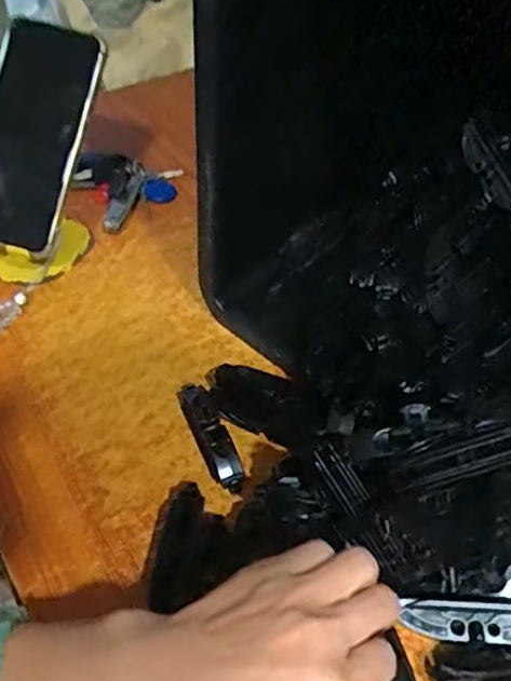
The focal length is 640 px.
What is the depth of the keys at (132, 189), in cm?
60.0
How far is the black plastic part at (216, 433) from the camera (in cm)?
40.9
